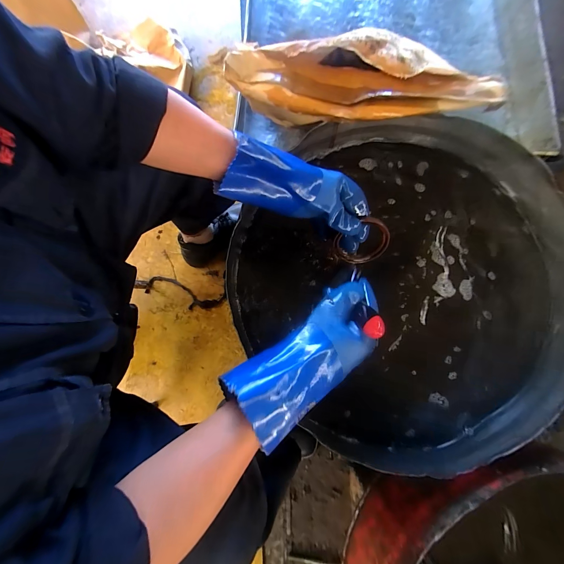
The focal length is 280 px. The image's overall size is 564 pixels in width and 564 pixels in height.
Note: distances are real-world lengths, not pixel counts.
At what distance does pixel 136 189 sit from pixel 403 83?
0.392 metres

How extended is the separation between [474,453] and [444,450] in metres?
0.048

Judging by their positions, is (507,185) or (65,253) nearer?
(65,253)

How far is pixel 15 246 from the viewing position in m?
0.211

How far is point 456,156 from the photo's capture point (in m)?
0.534

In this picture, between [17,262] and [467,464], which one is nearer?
[17,262]

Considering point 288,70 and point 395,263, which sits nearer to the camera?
point 288,70

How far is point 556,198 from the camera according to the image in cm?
47.6

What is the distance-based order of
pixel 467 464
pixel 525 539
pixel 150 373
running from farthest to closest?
1. pixel 150 373
2. pixel 525 539
3. pixel 467 464

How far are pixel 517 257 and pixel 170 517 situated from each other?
25.28 inches

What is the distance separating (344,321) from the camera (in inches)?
12.72

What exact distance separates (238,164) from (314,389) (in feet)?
0.877

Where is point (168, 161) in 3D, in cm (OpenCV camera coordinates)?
(-13.8, -14.7, 34.5)

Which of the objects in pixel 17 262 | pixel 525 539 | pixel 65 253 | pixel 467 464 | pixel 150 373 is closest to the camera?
pixel 17 262

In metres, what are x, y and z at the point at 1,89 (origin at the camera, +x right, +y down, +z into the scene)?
(-0.192, -0.132, 0.194)

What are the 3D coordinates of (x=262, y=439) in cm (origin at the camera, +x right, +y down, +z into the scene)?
(-1.8, 15.2, 27.3)

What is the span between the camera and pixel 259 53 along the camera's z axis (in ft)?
1.253

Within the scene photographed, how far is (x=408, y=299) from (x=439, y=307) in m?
0.058

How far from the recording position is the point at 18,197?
0.227 m

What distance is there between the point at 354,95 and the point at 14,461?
0.499 meters

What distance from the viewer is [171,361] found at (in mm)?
766

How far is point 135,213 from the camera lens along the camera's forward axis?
41.1cm

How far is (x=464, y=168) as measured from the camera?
538 millimetres
